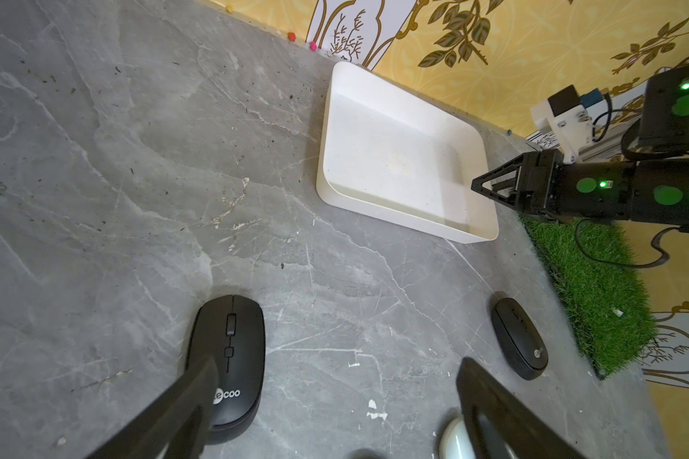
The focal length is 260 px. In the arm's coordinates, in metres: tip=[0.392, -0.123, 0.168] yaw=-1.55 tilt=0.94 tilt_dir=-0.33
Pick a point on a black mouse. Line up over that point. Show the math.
Black mouse: at (227, 356)
Spot straight below the gripper: (261, 355)
Error right in the image: about -0.027 m
Error up in the image: about 0.000 m
Image right, in the arm's axes = (cos(yaw), sin(yaw)) = (cos(-1.55), sin(-1.55)) = (0.021, -1.000)
Image up, in the arm's axes = (-sin(yaw), cos(yaw)) = (1.000, 0.021)
Move = error right * image right + error up * image up = -0.027 * (0.021, -1.000) + 0.000 * (1.000, 0.021) = (-0.001, 0.027) m
Goal = tip + move = (0.392, -0.123) + (-0.001, 0.027) = (0.391, -0.096) m
Distance to move = sqrt((-0.001)^2 + 0.027^2) = 0.027 m
Already lined up (within 0.02 m)? 0.027 >= 0.02, so no
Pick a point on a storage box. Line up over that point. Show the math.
Storage box: at (398, 161)
Spot straight below the gripper: (261, 355)
Error right in the image: about 0.184 m
Error up in the image: about 0.243 m
Image right, in the arm's axes = (cos(yaw), sin(yaw)) = (cos(-1.55), sin(-1.55)) = (0.021, -1.000)
Image up, in the arm's axes = (-sin(yaw), cos(yaw)) = (1.000, 0.021)
Move = error right * image right + error up * image up = 0.184 * (0.021, -1.000) + 0.243 * (1.000, 0.021) = (0.247, -0.179) m
Goal = tip + move = (0.392, -0.123) + (0.247, -0.179) = (0.639, -0.302) m
Distance to move = sqrt(0.247^2 + (-0.179)^2) = 0.305 m
Already lined up (within 0.02 m)? 0.305 >= 0.02, so no
